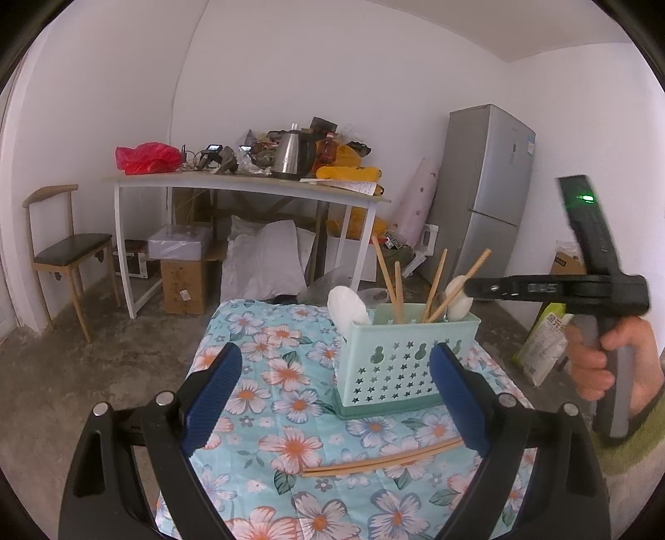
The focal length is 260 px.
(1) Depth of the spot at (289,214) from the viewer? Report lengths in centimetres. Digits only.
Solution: 179.4
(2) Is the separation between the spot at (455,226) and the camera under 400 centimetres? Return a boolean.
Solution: true
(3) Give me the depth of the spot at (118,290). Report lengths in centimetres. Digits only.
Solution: 114.1
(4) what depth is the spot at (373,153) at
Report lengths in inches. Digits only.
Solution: 76.7
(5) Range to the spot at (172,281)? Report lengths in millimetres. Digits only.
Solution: 1072
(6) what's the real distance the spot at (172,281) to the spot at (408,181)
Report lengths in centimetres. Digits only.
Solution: 197.5
